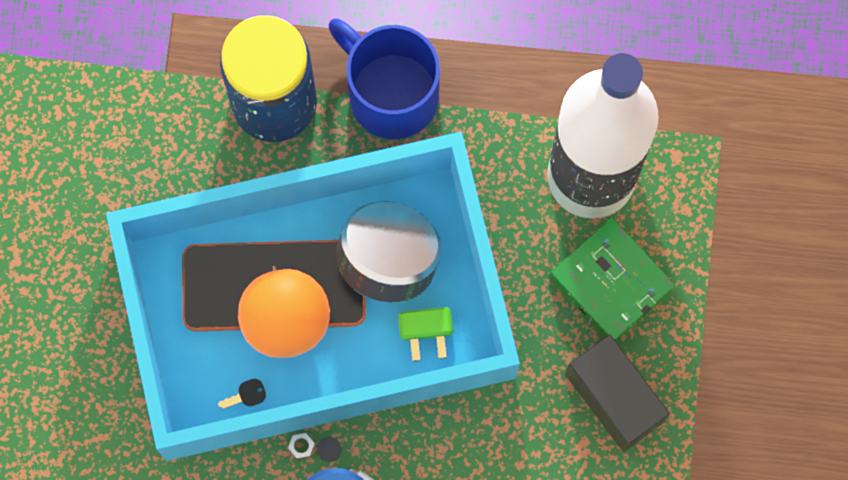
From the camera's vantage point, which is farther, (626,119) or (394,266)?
(394,266)

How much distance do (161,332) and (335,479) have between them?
0.779 ft

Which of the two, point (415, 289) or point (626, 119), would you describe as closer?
point (626, 119)

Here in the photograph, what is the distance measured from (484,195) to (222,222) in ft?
0.738

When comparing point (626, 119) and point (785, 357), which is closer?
point (626, 119)

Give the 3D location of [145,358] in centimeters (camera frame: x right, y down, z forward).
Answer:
(-22.5, 9.6, 183.4)

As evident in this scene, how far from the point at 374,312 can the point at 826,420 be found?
39.0 centimetres

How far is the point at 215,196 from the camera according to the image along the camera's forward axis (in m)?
1.864

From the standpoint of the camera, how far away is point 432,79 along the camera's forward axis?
77.07 inches

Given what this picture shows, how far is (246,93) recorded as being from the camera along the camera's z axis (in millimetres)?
1822

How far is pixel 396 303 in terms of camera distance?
191.8 cm

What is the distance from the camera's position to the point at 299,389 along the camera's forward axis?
1.901m

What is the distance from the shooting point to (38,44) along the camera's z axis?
262.7 cm

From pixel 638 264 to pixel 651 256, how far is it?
0.108ft

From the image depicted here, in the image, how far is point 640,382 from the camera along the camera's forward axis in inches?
72.82

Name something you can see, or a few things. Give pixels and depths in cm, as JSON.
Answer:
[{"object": "bottle", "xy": [602, 139], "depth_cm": 173.4}, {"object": "jar", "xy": [269, 78], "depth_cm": 182.2}]

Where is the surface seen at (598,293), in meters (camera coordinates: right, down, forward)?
(0.146, 0.045, 1.895)

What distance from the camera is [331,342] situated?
1.910 m
